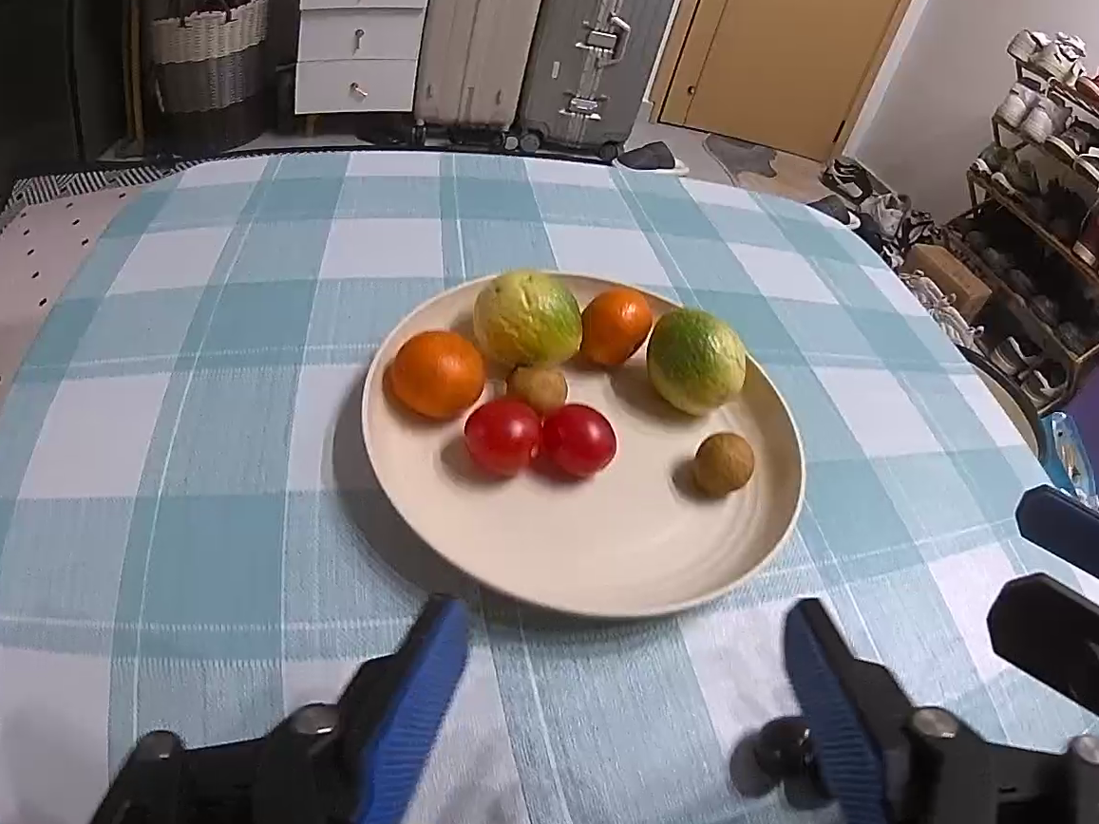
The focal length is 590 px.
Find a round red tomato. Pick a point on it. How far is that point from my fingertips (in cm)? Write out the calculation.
Where the fingertips would meet: pixel (627, 605), depth ~ 13.1 cm
Round red tomato: pixel (575, 437), depth ~ 26.5 cm
Forward = object depth - fingertip depth = 26.5 - 13.1 = 13.4 cm
Right of the fingertips ~ -2.4 cm
Down from the fingertips ~ -4.2 cm
Straight-line distance = sqrt(forward**2 + right**2 + down**2) = sqrt(13.4**2 + (-2.4)**2 + (-4.2)**2) = 14.2 cm
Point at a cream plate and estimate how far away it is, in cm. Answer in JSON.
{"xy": [617, 544], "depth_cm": 26.4}
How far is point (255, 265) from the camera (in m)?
0.324
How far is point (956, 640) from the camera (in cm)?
28.2
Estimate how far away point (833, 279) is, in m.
0.521
